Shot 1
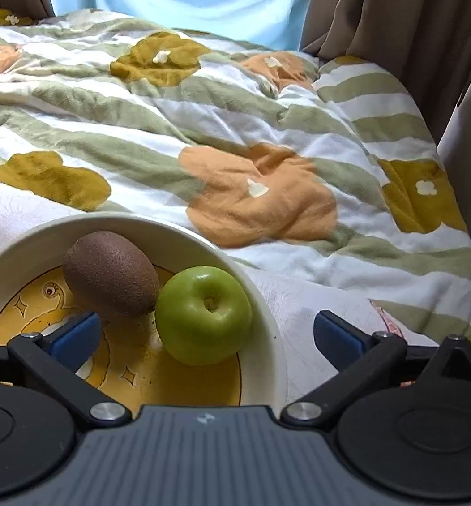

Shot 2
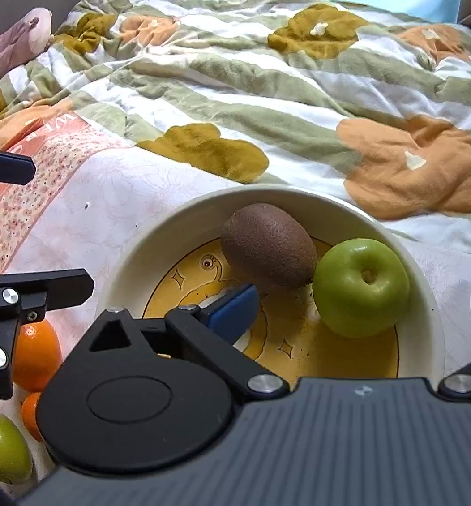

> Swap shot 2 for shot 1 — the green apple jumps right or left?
left
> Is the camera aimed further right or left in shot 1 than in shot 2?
right
